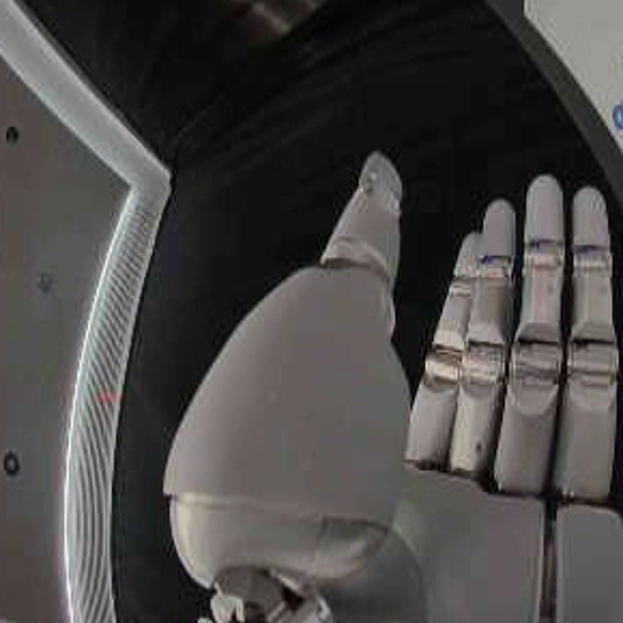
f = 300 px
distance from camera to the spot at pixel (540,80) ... 54.7 cm
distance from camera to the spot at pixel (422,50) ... 82.7 cm
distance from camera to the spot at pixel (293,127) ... 106.6 cm
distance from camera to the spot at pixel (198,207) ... 129.0 cm
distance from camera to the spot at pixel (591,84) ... 15.4 cm
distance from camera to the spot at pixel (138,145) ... 145.1 cm
